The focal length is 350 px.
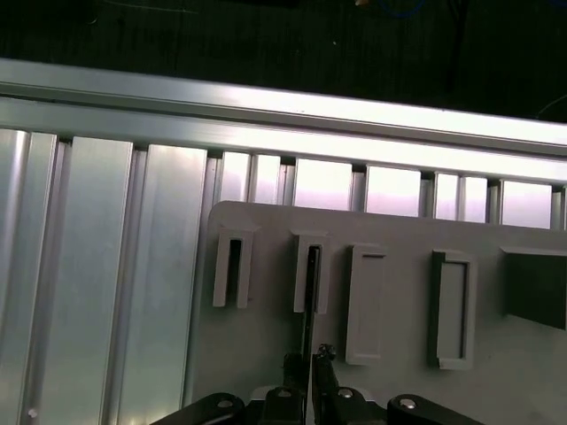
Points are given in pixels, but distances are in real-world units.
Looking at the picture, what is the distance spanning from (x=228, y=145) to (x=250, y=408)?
12.9cm

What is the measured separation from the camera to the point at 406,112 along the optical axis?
19.7 centimetres

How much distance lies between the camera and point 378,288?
177 mm

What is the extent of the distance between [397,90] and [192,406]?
1108 mm

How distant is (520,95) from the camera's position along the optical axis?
42.83 inches

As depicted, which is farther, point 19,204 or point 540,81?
point 540,81

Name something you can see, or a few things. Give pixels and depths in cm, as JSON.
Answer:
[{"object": "slatted metal table", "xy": [89, 266], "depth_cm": 18.1}, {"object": "ram", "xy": [310, 302], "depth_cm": 16.6}]

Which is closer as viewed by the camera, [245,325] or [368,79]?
[245,325]

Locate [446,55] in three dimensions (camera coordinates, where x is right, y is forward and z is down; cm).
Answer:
(50.4, 107.0, -49.9)

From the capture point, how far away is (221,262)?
15.8 centimetres

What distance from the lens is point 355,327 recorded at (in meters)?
0.17

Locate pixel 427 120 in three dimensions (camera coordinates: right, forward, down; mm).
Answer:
(82, 197, -55)

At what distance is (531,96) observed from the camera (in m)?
1.09

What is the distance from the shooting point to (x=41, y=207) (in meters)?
0.18

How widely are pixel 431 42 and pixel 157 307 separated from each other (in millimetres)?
1182

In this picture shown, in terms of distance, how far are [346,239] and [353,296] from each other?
0.03 m

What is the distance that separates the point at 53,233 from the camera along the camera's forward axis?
181mm

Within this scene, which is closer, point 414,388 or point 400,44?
point 414,388
